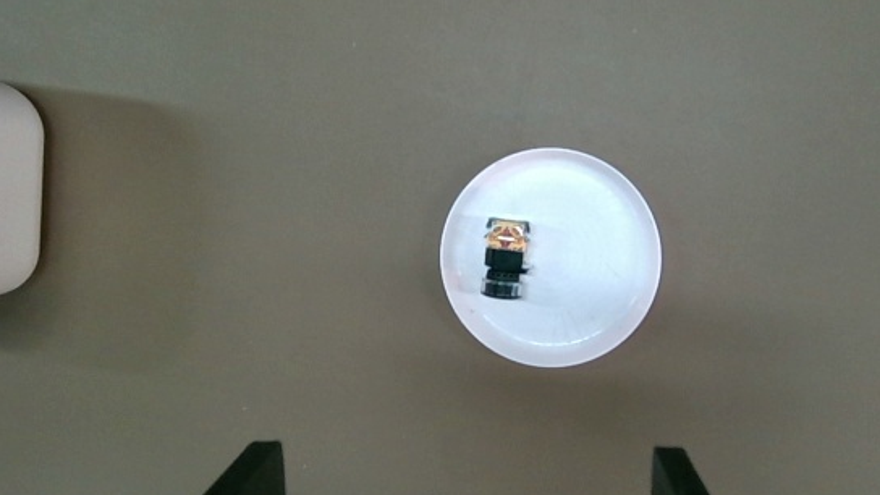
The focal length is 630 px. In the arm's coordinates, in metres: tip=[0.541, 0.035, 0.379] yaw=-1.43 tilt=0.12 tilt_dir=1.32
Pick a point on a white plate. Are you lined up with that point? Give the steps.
White plate: pixel (596, 251)
Going straight down, the gripper lands at: (548, 273)
Error right in the picture ≈ 0.040 m
Error up in the picture ≈ 0.019 m
Picture right, in the arm's axes = (cos(yaw), sin(yaw)) = (cos(-1.43), sin(-1.43)) = (0.140, -0.990)
Picture up, in the arm's axes = (-sin(yaw), cos(yaw)) = (0.990, 0.140)
Move = error right × picture right + error up × picture up = 0.040 × (0.140, -0.990) + 0.019 × (0.990, 0.140) = (0.024, -0.037) m
Goal = tip + move = (0.541, 0.035) + (0.024, -0.037) = (0.565, -0.002) m
Length of the move = √(0.024² + (-0.037)²) = 0.044 m
Lined up (within 0.02 m)? 0.044 ≥ 0.02, so no
